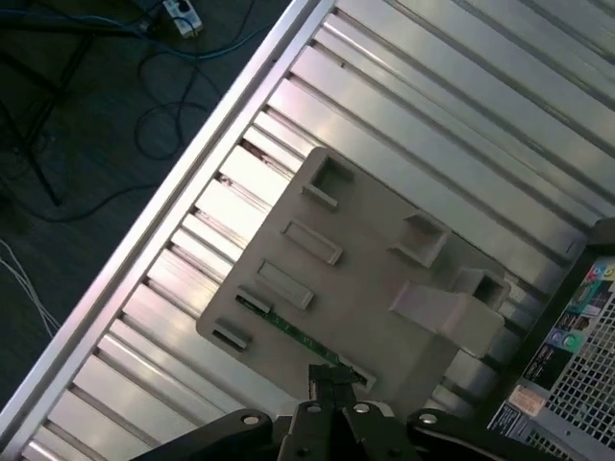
[INFO] pixel 156,45 distance to camera: 119cm.
[INFO] pixel 162,361 depth value: 35cm.
[INFO] pixel 162,361 to the grey holder plate at 365,279 dist: 20cm.
[INFO] pixel 402,217 to pixel 156,45 straight line: 117cm.
[INFO] measured depth of the grey holder plate at 365,279: 35cm.
[INFO] pixel 69,396 distance from lens: 35cm.
[INFO] pixel 292,241/pixel 139,171 closer to camera: Pixel 292,241.
[INFO] pixel 349,153 to pixel 69,396 straight line: 35cm.
